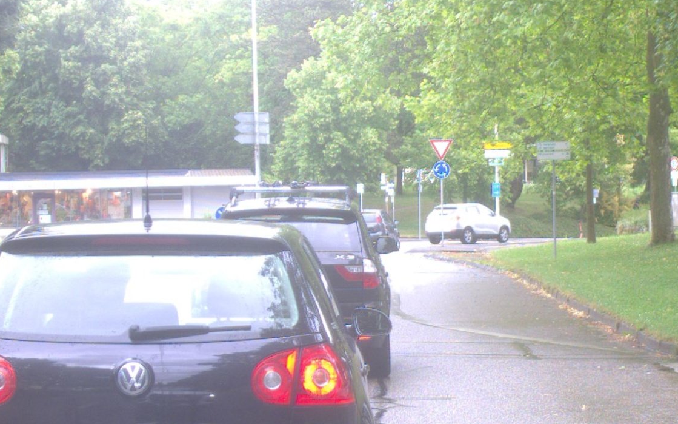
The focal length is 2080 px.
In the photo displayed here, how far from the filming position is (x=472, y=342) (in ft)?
78.3

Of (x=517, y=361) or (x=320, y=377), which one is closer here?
(x=320, y=377)

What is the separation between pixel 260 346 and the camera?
7.19 meters

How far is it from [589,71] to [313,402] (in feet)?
151

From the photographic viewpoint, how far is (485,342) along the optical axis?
23.9 metres

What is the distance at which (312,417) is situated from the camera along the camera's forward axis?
23.6ft

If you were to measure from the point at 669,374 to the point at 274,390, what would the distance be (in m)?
12.6

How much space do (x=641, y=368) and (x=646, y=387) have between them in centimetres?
237

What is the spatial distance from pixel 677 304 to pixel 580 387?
10337 mm

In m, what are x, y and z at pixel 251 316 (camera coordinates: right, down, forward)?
(-0.33, 0.38, 7.74)

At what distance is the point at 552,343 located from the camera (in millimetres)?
24173

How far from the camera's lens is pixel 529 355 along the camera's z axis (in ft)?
72.2

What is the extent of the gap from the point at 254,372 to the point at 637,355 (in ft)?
50.2

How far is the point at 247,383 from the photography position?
7.20 meters

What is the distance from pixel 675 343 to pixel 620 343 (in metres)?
1.32

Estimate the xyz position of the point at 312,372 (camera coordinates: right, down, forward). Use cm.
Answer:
(-9, 56, 725)

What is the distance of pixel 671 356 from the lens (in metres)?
22.2

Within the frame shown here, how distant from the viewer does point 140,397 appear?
7.13 m

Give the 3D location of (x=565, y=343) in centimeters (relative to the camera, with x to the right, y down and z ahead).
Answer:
(264, 151, 2416)

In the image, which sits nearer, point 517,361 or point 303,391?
point 303,391
